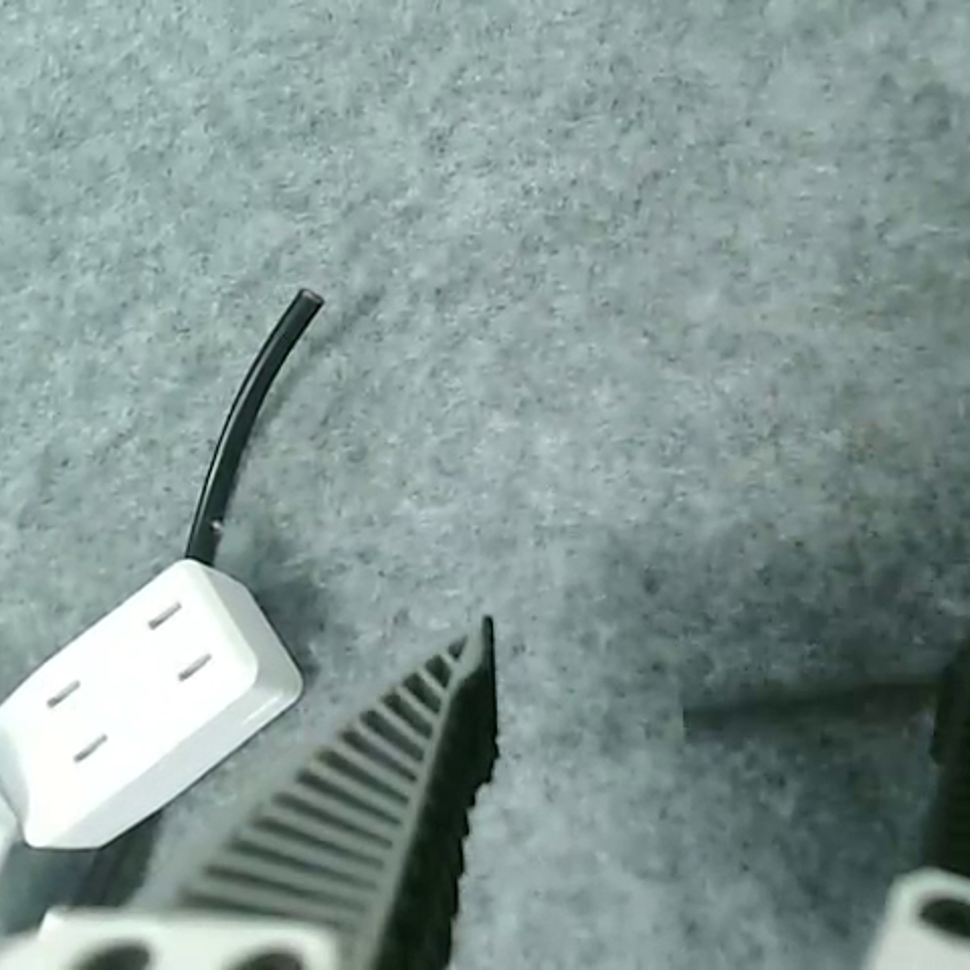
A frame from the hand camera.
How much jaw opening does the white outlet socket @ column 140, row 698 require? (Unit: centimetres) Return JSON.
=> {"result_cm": 3.0}
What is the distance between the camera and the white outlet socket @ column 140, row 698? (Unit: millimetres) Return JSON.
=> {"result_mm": 142}
